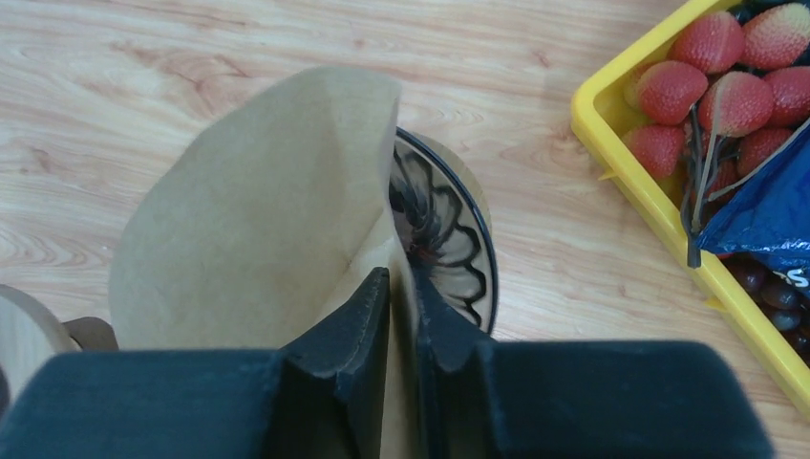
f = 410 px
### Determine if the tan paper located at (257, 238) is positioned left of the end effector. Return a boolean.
True

